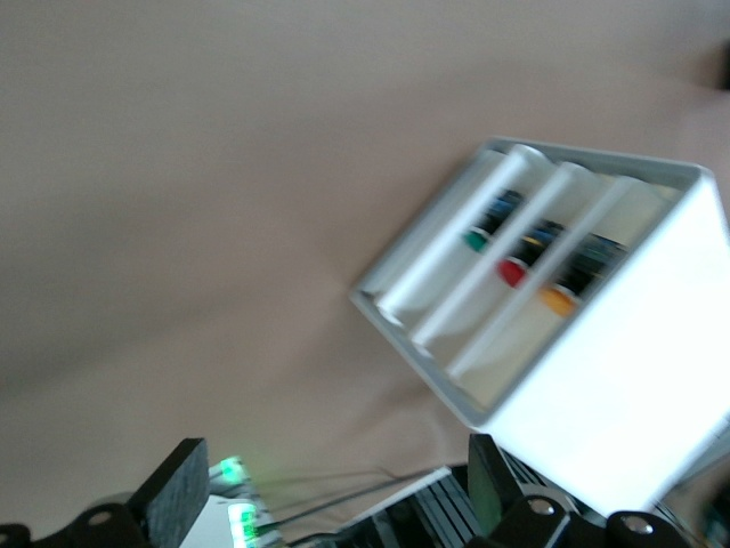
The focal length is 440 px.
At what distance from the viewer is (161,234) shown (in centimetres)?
47.6

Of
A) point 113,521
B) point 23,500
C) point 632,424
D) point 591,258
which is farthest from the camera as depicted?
point 23,500

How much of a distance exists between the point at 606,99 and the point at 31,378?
81.4 cm

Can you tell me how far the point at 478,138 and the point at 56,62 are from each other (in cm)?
46.1

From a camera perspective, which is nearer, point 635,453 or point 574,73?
point 635,453

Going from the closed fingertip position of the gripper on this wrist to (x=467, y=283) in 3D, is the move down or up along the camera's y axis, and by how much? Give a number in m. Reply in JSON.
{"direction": "up", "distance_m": 0.057}

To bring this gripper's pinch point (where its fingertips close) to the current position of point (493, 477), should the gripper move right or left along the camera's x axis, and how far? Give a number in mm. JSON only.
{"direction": "right", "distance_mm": 44}

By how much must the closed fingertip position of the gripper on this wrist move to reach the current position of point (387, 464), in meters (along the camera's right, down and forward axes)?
(0.043, 0.257, 0.597)

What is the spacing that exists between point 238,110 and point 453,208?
28.0cm

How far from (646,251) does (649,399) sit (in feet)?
0.571

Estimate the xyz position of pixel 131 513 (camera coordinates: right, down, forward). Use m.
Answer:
(-0.058, 0.058, 0.108)

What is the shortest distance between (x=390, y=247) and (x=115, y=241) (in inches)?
12.70

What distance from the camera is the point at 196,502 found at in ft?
0.459

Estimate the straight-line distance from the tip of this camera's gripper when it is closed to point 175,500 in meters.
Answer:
0.060

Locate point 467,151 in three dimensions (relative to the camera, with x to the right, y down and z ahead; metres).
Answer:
(0.129, -0.167, 0.579)

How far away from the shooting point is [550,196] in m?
0.457

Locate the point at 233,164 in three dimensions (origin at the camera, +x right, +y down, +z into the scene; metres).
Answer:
(-0.146, -0.123, 0.476)

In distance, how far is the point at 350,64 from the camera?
482 mm

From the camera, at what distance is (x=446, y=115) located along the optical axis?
0.549 meters

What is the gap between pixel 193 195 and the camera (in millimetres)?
473

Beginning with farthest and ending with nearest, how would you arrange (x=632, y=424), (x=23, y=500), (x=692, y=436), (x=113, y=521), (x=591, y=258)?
(x=23, y=500) → (x=692, y=436) → (x=632, y=424) → (x=591, y=258) → (x=113, y=521)

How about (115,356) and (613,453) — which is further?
(115,356)

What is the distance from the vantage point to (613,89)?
0.628 m

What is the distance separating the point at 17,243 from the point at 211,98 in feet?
0.776

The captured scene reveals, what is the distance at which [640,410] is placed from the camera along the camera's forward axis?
1.417 feet

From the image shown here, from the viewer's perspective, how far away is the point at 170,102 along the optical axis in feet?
1.413
